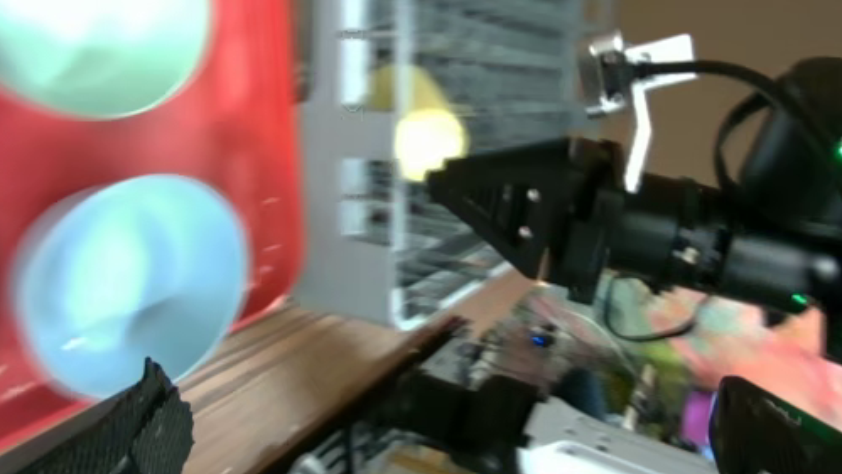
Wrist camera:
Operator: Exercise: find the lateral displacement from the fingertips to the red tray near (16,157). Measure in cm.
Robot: 21 left
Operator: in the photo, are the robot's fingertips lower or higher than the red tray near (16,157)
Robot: lower
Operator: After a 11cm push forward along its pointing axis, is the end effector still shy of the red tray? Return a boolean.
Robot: true
